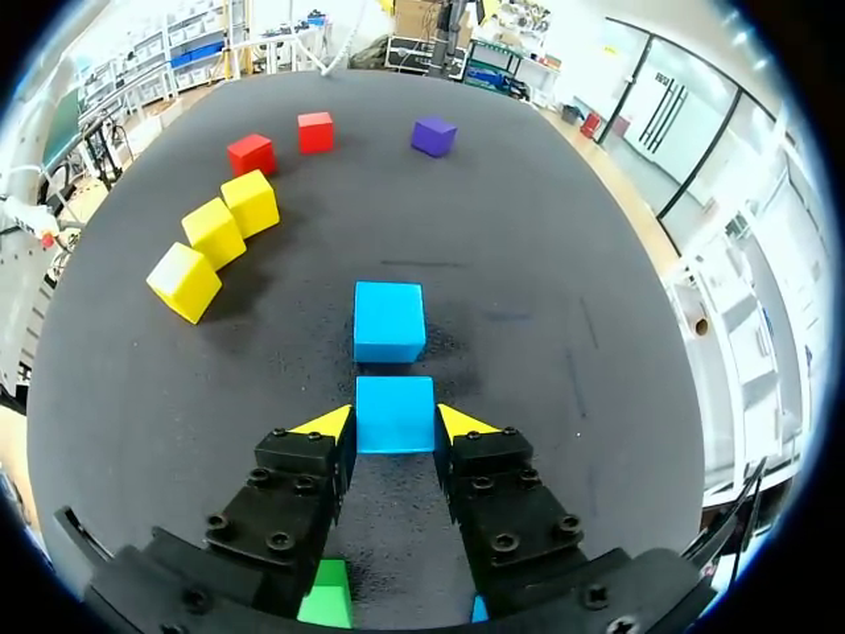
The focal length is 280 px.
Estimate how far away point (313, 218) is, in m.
0.180
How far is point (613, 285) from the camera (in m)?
0.202
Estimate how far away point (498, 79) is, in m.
2.705
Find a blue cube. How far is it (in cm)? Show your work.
Pixel: (394, 414)
Endpoints: (355, 415), (435, 415)
Size in pixels = 435 - 355 = 80 px
Real size ≈ 2.9 cm
Distance = focal length · real size / size in pixels = 280 · 2.9 / 80 = 10.2 cm
